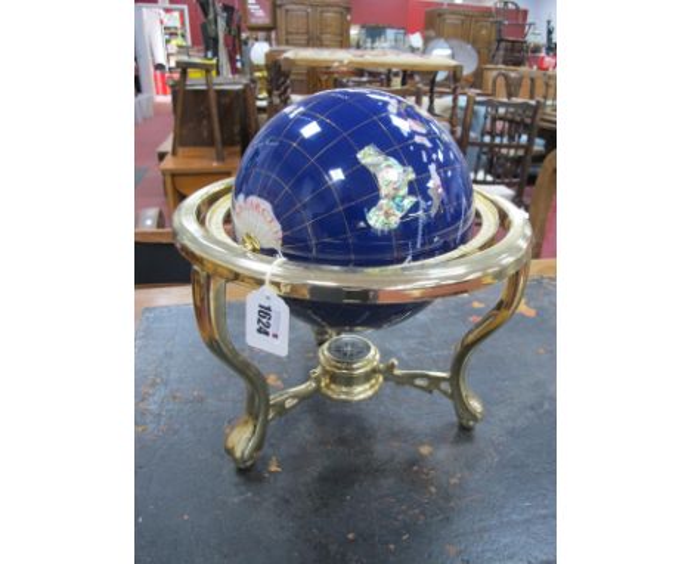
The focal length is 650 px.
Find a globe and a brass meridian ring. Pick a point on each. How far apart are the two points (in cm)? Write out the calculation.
Globe: pixel (352, 192), depth ≈ 56.8 cm
Brass meridian ring: pixel (356, 279), depth ≈ 54.2 cm
Difference in the image plane ≈ 7.6 cm
Depth difference = 56.8 - 54.2 = 2.6 cm
Total distance = sqrt(difference in the image plane^2 + depth difference^2) = sqrt(7.6^2 + 2.6^2) = 8.0 cm
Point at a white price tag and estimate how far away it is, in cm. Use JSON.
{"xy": [267, 321], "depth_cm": 57.3}
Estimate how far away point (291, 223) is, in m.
0.583
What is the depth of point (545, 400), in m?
0.829
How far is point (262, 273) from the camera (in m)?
0.550
